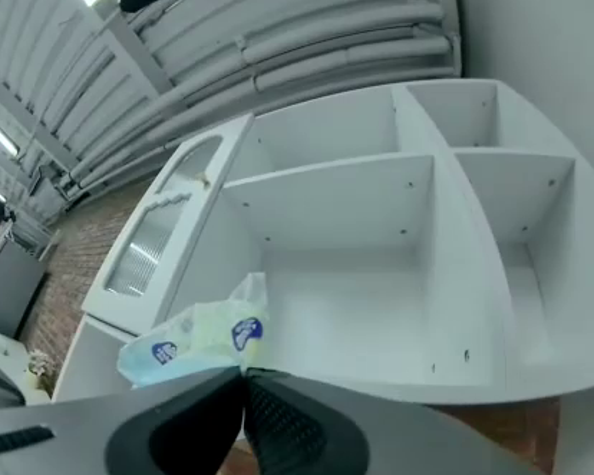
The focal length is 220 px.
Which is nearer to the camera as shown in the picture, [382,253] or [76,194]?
[382,253]

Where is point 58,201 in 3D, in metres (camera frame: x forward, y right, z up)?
(1.922, -3.307, 0.647)

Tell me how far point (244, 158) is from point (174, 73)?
1.375m

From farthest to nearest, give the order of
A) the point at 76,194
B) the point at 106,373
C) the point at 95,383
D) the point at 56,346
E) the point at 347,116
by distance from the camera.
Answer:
the point at 76,194 > the point at 56,346 > the point at 347,116 > the point at 106,373 > the point at 95,383

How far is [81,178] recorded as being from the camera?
1.633m

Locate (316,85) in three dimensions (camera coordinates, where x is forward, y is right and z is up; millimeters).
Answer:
(1021, 127, 767)

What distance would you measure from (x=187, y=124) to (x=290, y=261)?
4.085 ft

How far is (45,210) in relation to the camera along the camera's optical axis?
207.9 cm

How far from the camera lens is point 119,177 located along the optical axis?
1.700m

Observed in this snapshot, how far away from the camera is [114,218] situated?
1284mm

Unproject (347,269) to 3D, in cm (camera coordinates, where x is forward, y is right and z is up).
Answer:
(50.1, 11.8, -7.0)

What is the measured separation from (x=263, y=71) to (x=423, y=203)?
3.707 ft

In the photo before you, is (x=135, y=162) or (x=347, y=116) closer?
(x=347, y=116)

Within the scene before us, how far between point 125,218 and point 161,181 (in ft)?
3.380

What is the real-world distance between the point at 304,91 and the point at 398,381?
1238mm

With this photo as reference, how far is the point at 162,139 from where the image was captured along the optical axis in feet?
4.355

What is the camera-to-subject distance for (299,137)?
62.4cm

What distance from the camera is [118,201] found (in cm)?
147.3

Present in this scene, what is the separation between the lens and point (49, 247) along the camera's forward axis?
1.552 m

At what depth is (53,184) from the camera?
5.641ft

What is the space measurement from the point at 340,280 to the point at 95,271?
1.393m

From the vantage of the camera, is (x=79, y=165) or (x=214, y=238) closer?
(x=214, y=238)

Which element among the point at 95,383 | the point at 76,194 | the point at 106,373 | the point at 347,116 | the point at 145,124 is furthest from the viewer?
the point at 76,194
